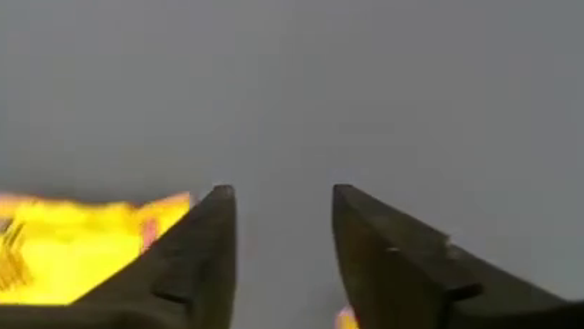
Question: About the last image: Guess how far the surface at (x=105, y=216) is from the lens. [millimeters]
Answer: 165mm

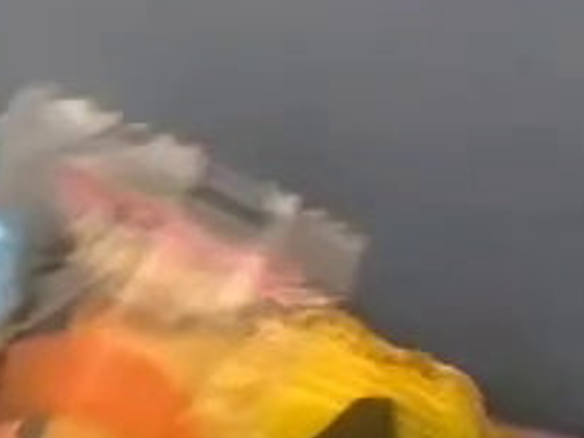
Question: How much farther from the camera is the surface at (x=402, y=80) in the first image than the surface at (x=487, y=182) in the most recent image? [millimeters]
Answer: 75mm

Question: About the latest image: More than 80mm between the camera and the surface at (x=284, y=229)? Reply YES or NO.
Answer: YES

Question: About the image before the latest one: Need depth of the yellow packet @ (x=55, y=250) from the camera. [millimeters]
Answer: 160mm

